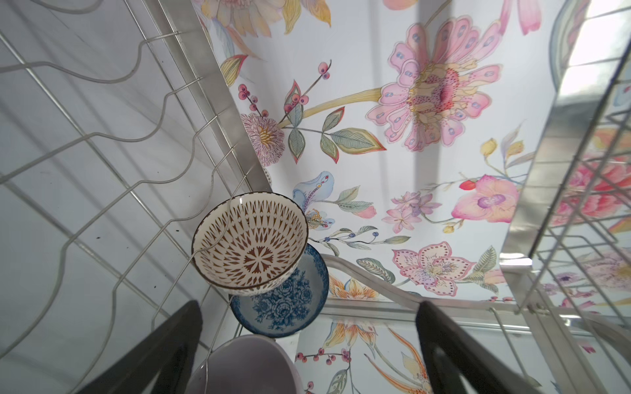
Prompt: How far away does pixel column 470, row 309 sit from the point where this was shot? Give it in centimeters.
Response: Around 24.0 centimeters.

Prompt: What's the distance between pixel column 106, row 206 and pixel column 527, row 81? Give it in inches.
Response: Just about 16.5 inches.

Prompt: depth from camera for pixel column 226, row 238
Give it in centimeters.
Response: Its depth is about 25.4 centimeters.

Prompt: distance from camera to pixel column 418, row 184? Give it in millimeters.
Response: Maybe 361 millimeters.

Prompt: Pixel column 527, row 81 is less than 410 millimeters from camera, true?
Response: yes

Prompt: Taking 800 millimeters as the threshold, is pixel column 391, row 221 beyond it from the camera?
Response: no

